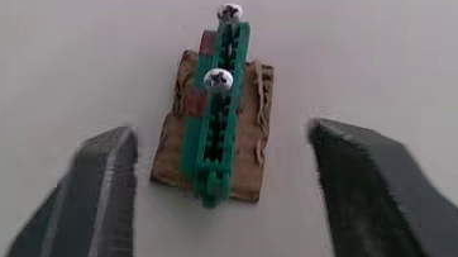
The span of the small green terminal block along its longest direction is five centimetres.
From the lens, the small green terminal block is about thirteen centimetres away.
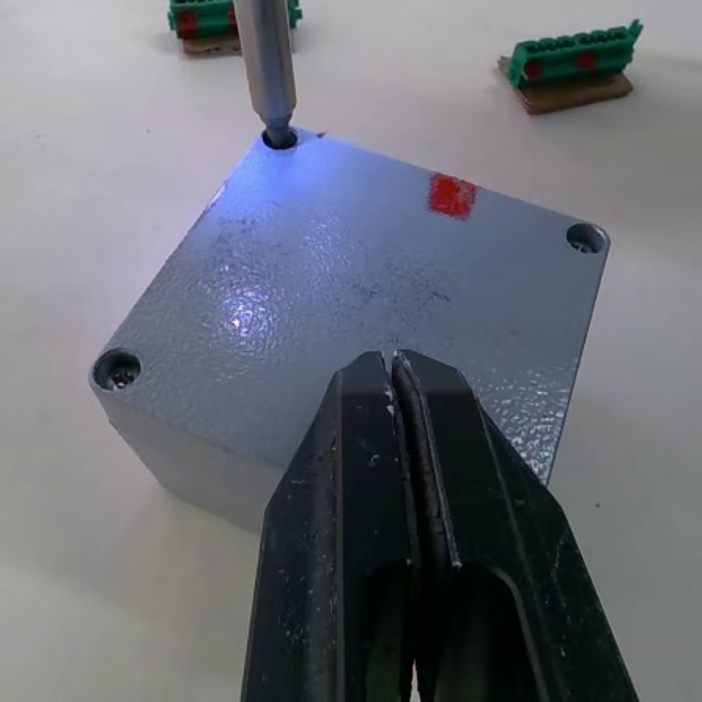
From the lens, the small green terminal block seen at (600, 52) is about twenty-three centimetres away.
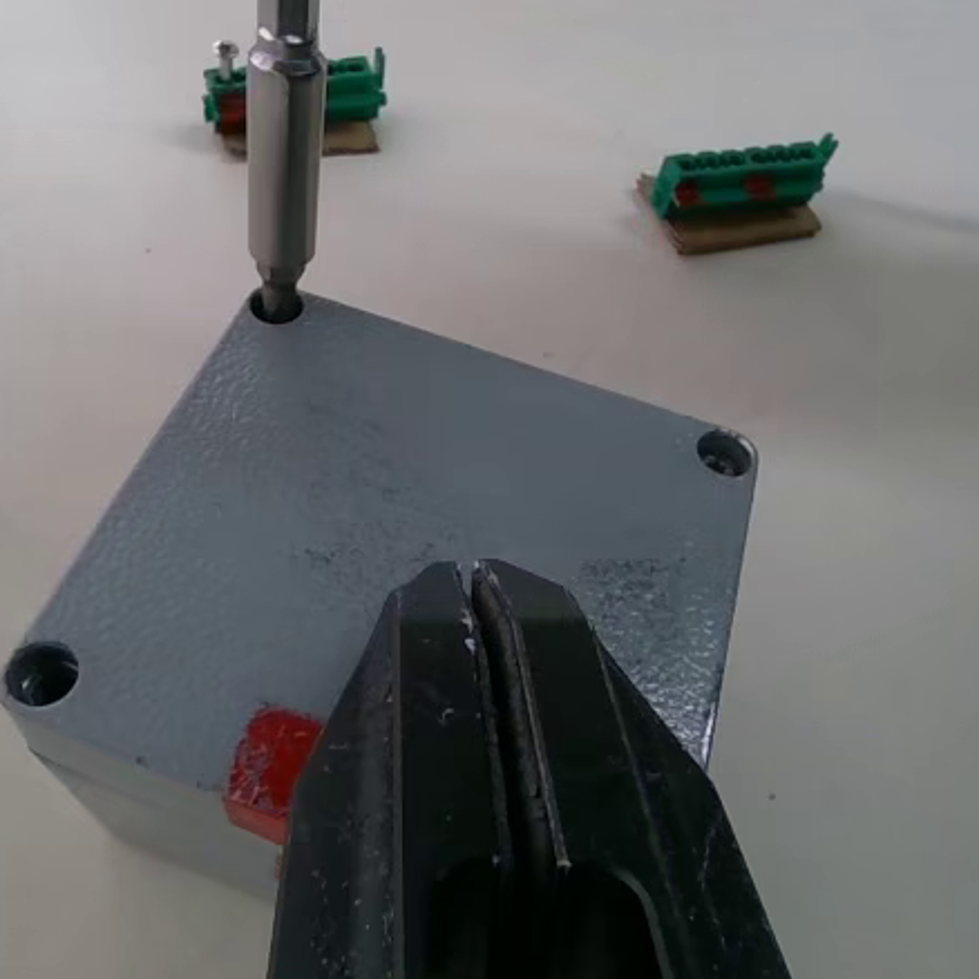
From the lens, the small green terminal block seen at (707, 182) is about twenty-three centimetres away.
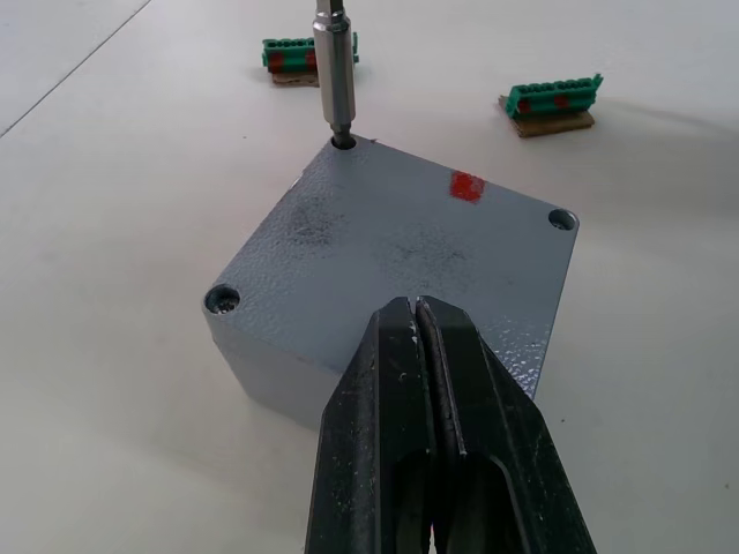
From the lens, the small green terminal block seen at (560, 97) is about twenty-three centimetres away.
